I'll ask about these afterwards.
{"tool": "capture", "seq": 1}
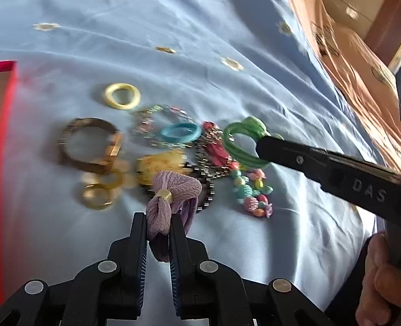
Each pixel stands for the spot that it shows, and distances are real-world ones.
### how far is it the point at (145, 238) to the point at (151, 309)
6.7 cm

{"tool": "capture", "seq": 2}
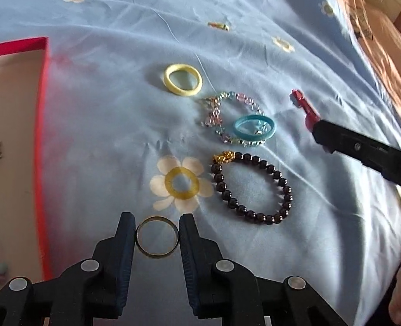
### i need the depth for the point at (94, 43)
20.5 cm

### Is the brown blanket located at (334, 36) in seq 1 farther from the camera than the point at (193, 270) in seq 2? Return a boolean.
true

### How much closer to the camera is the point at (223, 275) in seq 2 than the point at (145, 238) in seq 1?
2.1 cm

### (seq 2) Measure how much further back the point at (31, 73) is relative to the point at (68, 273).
10.5 cm

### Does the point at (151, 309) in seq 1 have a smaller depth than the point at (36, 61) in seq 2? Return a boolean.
true

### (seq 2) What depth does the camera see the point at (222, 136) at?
20.1 cm

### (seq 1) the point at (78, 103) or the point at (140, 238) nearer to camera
the point at (140, 238)

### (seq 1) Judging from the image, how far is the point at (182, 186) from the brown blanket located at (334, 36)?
118.0 cm

